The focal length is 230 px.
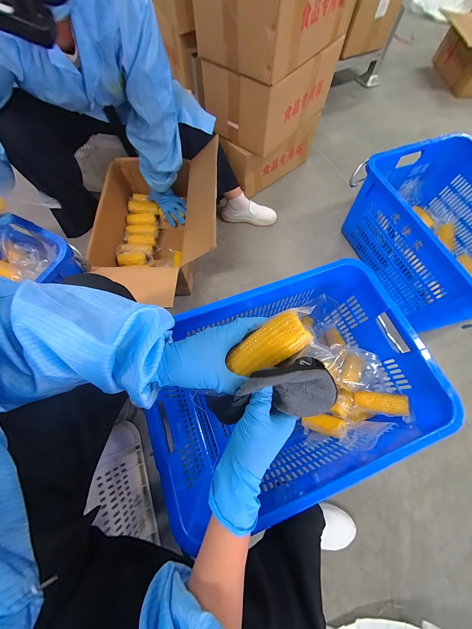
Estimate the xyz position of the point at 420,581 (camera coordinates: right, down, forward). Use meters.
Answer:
(0.488, 0.707, 0.598)

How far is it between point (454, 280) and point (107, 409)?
3.028ft

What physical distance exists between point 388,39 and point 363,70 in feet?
0.521

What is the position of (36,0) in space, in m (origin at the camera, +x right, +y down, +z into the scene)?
(-0.329, -0.519, 0.372)

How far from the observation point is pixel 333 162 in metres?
1.218

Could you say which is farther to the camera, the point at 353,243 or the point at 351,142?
the point at 351,142

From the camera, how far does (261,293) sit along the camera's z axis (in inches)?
21.46

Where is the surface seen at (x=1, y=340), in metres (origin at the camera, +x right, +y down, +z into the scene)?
(-0.257, 0.029, 0.248)

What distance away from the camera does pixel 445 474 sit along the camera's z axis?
694 millimetres

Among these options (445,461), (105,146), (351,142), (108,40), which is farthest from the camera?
(351,142)

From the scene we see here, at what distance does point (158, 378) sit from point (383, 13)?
2.127 metres

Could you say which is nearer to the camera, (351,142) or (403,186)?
(403,186)

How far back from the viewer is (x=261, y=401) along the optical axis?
24.1 cm

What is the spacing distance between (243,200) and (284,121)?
29.8cm

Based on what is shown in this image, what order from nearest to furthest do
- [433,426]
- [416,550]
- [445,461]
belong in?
[433,426] → [416,550] → [445,461]

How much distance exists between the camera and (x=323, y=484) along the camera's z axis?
0.414 metres

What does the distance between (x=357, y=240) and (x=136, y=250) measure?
2.894 feet

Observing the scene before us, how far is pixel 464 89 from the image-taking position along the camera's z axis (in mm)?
1509

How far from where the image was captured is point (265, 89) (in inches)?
27.21

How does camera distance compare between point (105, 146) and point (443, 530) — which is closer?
point (443, 530)

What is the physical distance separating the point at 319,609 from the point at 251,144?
1.193m

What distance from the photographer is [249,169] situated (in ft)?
3.165

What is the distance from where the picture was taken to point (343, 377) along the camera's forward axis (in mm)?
599
